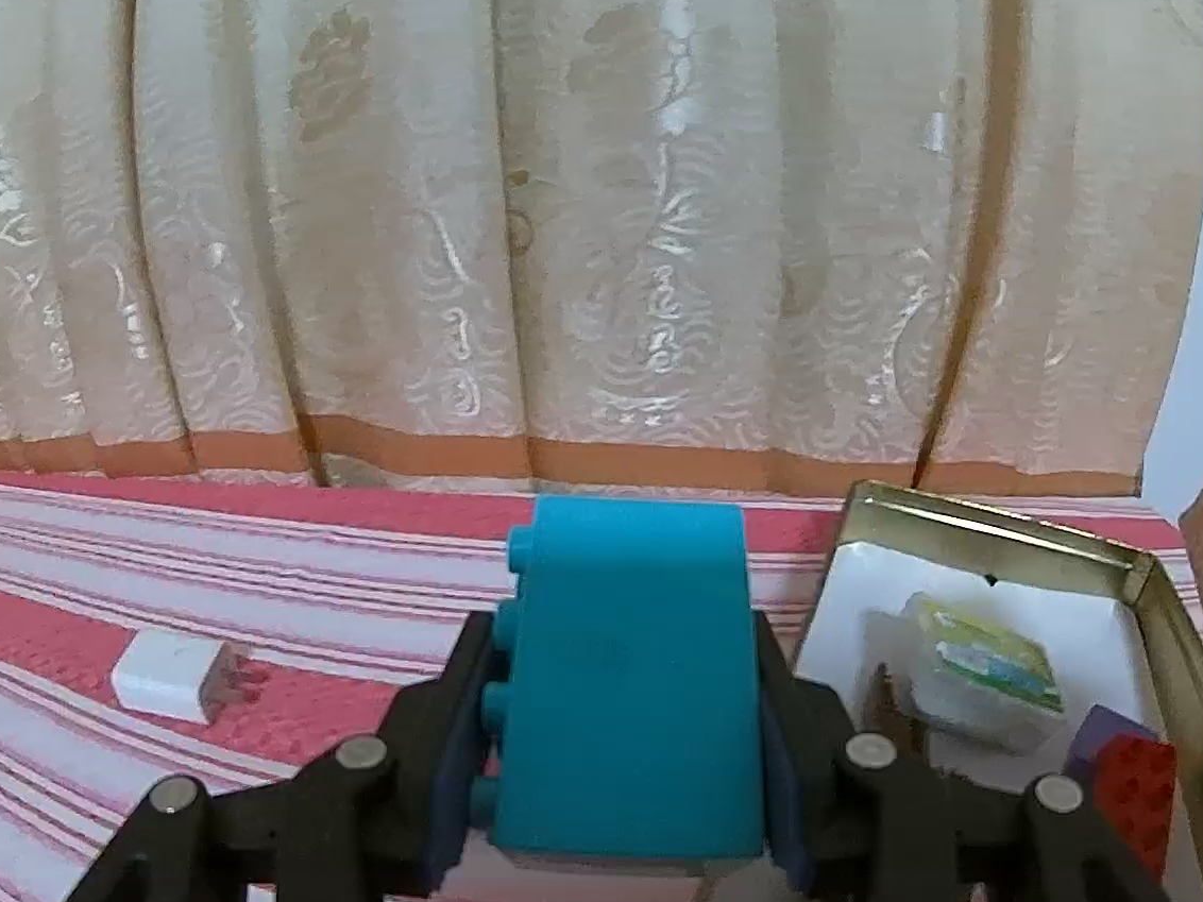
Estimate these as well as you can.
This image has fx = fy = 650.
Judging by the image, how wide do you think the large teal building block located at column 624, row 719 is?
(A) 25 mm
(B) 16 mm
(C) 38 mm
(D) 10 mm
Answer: C
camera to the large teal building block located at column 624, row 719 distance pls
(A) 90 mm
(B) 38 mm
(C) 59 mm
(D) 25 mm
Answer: A
